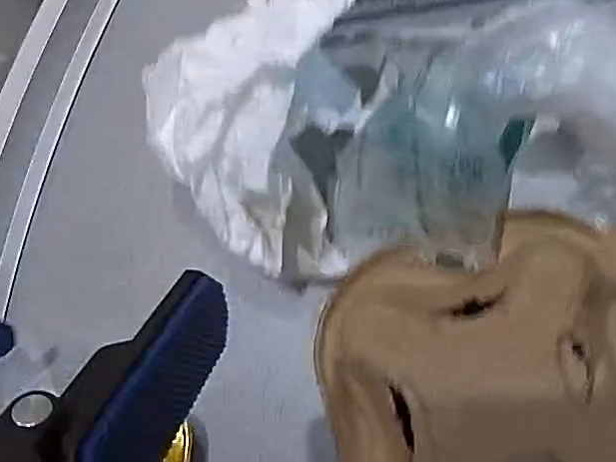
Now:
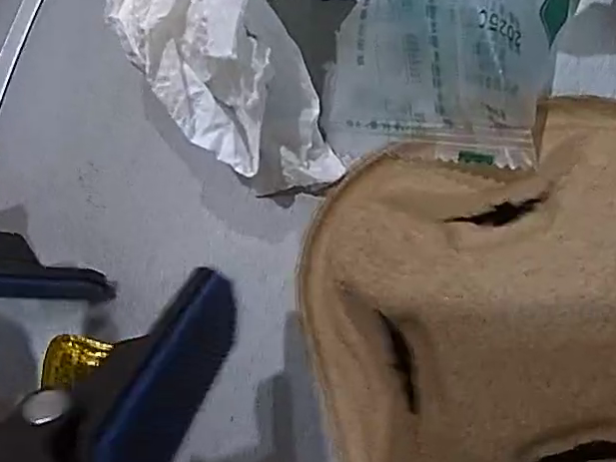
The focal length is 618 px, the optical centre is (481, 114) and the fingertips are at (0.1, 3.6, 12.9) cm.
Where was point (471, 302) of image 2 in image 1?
[448, 370]
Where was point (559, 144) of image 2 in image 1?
[513, 248]
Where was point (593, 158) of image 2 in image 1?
[540, 258]
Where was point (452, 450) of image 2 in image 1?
out of view
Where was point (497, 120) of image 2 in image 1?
[465, 236]
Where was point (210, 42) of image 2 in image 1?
[245, 175]
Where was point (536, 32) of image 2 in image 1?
[495, 163]
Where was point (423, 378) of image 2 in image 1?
[416, 424]
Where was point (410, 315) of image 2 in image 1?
[405, 379]
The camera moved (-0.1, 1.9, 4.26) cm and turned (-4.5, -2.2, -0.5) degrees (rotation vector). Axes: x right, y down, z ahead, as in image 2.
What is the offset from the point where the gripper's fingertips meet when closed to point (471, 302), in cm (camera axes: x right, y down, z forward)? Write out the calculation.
Same point in image 1: (448, 370)
Lens distortion: too large to triangulate
Depth by eye ≈ 12.2 cm
Right of the camera = (x - centre x) × depth / focal length = (471 - 481) × 12.2 / 618 = -0.2 cm
Down from the camera = (y - centre y) × depth / focal length = (302 - 114) × 12.2 / 618 = 3.7 cm
Offset = (right, down, depth) - fingertips = (-0.2, 3.7, 12.2) - (0.1, 3.6, 12.9) = (-0.3, 0.1, -0.7) cm
Is that point where the fingertips would close? yes
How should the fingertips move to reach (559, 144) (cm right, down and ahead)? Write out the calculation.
Same point in image 1: (513, 248)
Lens distortion: small
With the camera's turn undone = (513, 248) rotated by (4.5, 2.2, 0.5) degrees = (535, 199)
Shift in y = 199 - 144 = 55 px
Pixels from centre = 199 - 114 = 85 px
Depth = (focal length × move down - pixels from centre × move ahead) / shift = (618 × 1.9 - 85 × 4.26) / 55 = (1174.2 - 362.1) / 55 = 812.1 / 55 = 14.8 cm
Right of the camera = (x - centre x) × depth / focal length = (559 - 481) × 14.8 / 618 = 1.9 cm
Down from the camera = (y - centre y) × depth / focal length = (144 - 114) × 14.8 / 618 = 0.7 cm
Offset = (right, down, depth) - fingertips = (1.9, 0.7, 14.8) - (0.1, 3.6, 12.9) = (1.8, -2.9, 1.9) cm
Is that point where the fingertips would close? no
